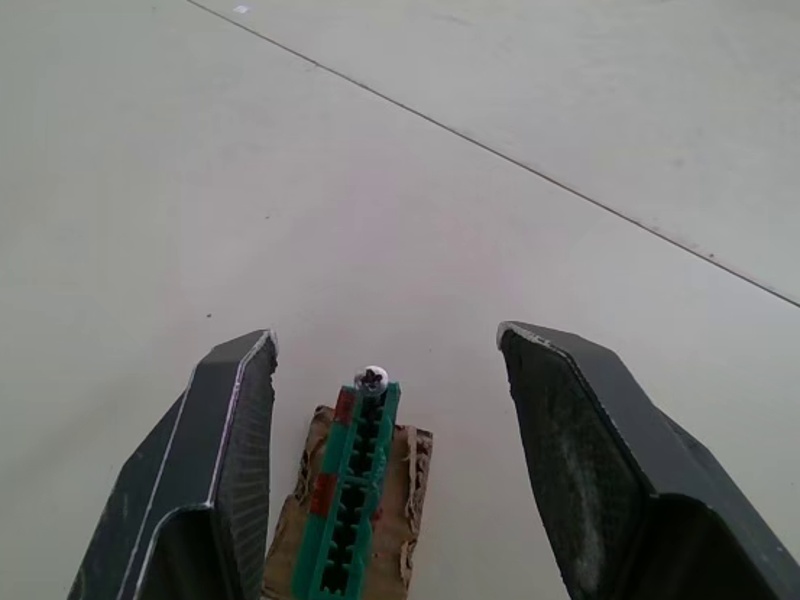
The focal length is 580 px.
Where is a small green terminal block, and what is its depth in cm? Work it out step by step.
Position in the image: (332, 563)
Edges: (311, 503), (377, 516)
Apparent size = √((377 − 311)² + (516 − 503)²) = 67 px
Physical size ≈ 1.3 cm
Distance from the camera = focal length × physical size / apparent size = 580 × 1.3 / 67 = 11.3 cm
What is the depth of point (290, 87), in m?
0.208
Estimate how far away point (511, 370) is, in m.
0.108
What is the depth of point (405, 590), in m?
0.107
